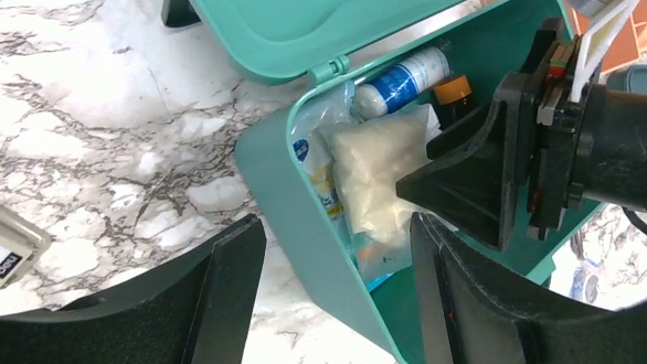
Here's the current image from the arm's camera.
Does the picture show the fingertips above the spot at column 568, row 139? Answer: No.
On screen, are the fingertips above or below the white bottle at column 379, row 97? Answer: In the frame, the fingertips are below the white bottle at column 379, row 97.
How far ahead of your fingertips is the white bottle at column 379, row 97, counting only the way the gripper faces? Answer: In the gripper's forward direction, the gap from the tips to the white bottle at column 379, row 97 measures 6.4 inches.
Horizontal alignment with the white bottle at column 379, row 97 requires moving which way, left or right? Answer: To bring the tool in line with the white bottle at column 379, row 97, nudge it right.
